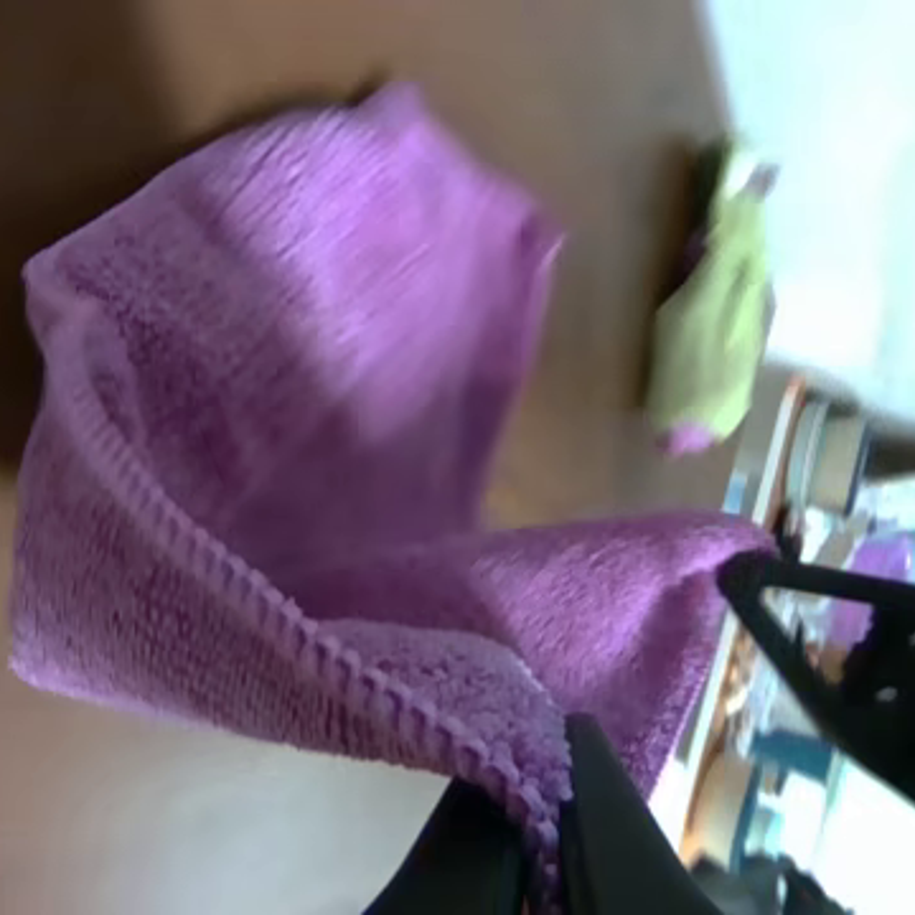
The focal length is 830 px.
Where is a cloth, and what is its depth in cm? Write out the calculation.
Position in the image: (285, 313)
Edge pixels: (28, 311), (711, 576)
Span in the image = √((711 - 28)² + (576 - 311)²) = 733 px
Real span ≈ 20.2 cm
Depth = focal length · real span / span in the image = 830 · 20.2 / 733 = 22.9 cm
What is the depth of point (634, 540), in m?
0.255
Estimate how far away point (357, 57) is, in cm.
24.5
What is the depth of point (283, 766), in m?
0.298
